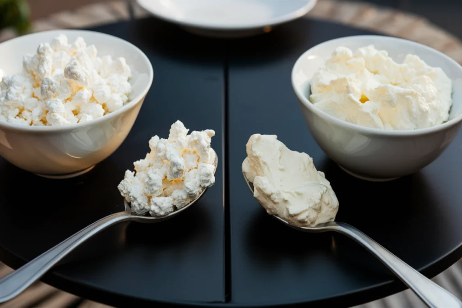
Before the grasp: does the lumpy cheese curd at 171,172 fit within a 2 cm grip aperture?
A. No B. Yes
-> A
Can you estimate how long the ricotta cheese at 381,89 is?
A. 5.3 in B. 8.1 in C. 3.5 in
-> C
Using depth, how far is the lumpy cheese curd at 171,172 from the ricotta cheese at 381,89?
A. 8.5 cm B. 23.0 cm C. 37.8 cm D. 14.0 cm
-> D
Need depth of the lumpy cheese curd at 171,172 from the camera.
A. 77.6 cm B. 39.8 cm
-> B
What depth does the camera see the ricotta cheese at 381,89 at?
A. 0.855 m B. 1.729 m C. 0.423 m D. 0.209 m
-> C
